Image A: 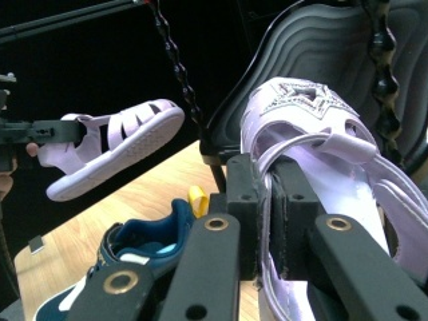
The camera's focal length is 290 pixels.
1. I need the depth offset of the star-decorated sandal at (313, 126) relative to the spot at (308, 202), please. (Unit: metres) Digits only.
0.036
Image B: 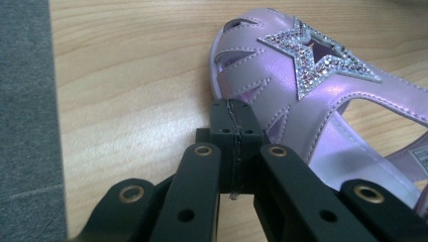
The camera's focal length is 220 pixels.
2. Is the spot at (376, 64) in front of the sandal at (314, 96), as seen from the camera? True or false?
False.
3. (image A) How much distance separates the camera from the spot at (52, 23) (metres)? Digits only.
1.031
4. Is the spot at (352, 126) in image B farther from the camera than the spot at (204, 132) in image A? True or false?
False.
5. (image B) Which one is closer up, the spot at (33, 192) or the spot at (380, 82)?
spot at (380, 82)
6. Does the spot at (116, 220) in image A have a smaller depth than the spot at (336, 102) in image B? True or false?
False.
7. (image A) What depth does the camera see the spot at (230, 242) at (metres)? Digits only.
0.064
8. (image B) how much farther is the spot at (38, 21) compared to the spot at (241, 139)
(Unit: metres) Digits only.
0.680
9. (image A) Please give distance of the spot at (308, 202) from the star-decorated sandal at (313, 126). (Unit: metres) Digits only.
0.045
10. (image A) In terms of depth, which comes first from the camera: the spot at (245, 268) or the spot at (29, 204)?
spot at (245, 268)
